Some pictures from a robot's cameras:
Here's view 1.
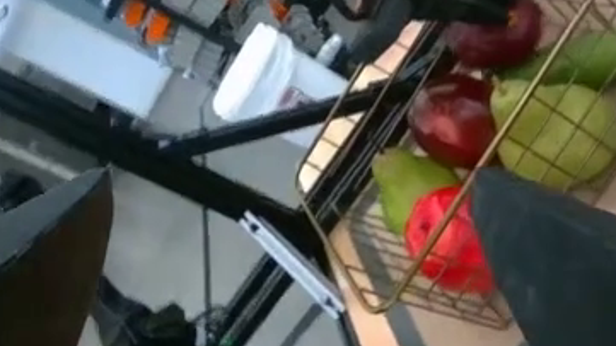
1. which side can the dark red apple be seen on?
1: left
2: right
2
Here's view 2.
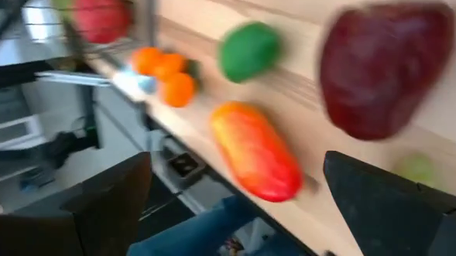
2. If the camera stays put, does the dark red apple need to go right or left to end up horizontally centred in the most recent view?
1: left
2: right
1
